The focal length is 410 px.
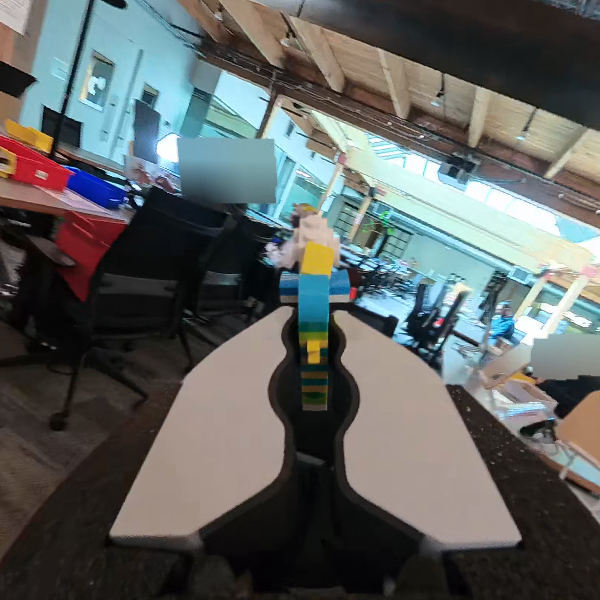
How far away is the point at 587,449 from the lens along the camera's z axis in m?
1.290

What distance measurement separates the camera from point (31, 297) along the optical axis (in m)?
2.047

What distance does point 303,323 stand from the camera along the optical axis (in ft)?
0.365

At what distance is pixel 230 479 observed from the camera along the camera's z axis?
0.069m

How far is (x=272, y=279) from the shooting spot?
3491 millimetres

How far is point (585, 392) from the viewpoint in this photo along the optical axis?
107.39 inches

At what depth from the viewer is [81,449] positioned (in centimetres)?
157.8

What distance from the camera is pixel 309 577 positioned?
35.60 inches
